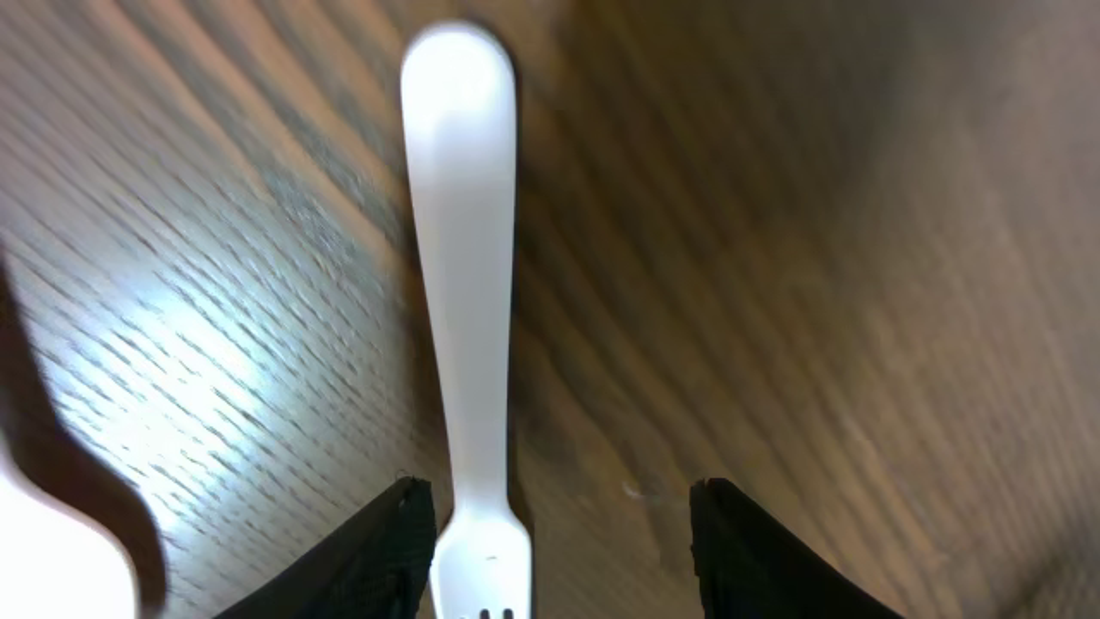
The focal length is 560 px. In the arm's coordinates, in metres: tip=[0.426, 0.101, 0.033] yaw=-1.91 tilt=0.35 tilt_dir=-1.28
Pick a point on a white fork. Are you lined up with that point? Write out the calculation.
White fork: pixel (456, 71)
Where the gripper would land: (499, 408)
Offset right in the image: about -0.010 m
Offset up in the image: about 0.075 m
Image right, in the arm's axes = (cos(yaw), sin(yaw)) = (cos(-1.91), sin(-1.91)) = (-0.333, -0.943)
Image up, in the arm's axes = (-sin(yaw), cos(yaw)) = (0.943, -0.333)
Move = offset right * image right + offset up * image up = -0.010 * (-0.333, -0.943) + 0.075 * (0.943, -0.333) = (0.074, -0.016) m
Target = tip + move = (0.426, 0.101) + (0.074, -0.016) = (0.500, 0.085) m
Distance to move = sqrt(0.074^2 + (-0.016)^2) = 0.076 m
Lined up (within 0.02 m)? 0.076 >= 0.02, so no
